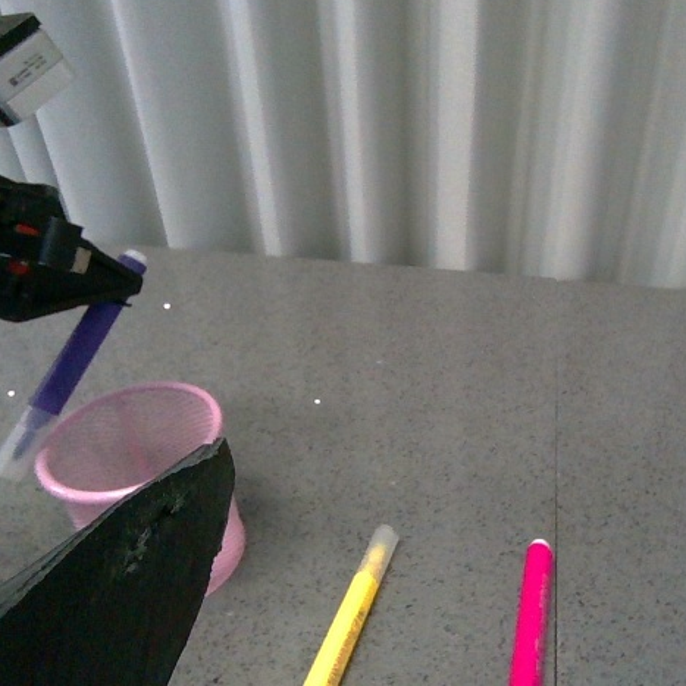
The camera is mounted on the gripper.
<question>How far in front of the tool tip does the purple pen at [15, 457] sit along the tool axis, ignoring sideways offset?</question>
<answer>15.1 centimeters</answer>
<question>What's the lateral misalignment of the purple pen at [15, 457] relative to the jaws?</question>
<answer>left: 21.7 centimeters</answer>
<question>What is the Euclidean distance from the gripper fingertips to the yellow marker at [341, 638]?</question>
<answer>24.0 centimeters</answer>
<question>Does the robot need to move its hand up or down, as its camera sees things, to point at the pink pen at [536, 572]?</question>
<answer>down</answer>
<question>Tell me how far the end effector's fingertips are from the pink cup.</question>
<answer>30.6 centimeters</answer>
<question>Along the approach direction, how far is the pink pen at [536, 572] past the fingertips?</question>
<answer>14.6 centimeters</answer>
<question>how far left or right do the fingers have to go to be in line with the pink pen at [536, 572]</question>
<answer>right: 5.7 centimeters</answer>
